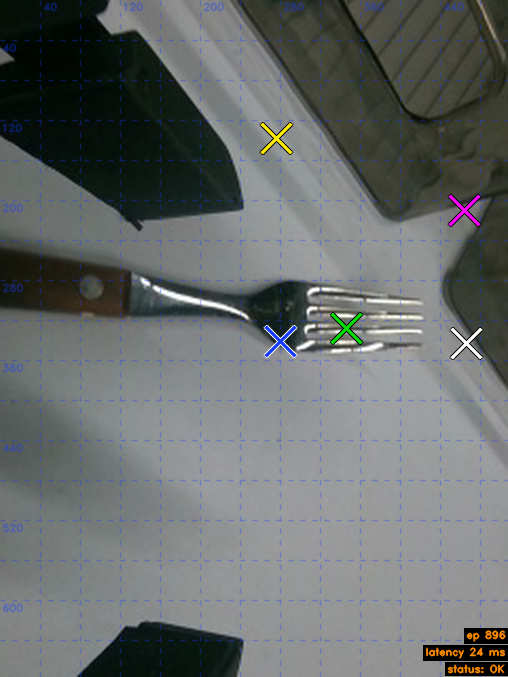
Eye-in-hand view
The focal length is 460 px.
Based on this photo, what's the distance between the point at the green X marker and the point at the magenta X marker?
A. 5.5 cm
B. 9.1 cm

B

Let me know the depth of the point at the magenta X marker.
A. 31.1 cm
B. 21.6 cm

B

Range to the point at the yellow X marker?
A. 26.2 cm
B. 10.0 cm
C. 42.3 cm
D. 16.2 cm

D

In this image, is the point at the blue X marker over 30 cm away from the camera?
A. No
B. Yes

A

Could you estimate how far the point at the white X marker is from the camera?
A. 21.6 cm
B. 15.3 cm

A

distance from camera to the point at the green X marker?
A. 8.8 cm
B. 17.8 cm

B

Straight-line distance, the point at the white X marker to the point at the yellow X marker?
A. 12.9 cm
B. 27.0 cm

A

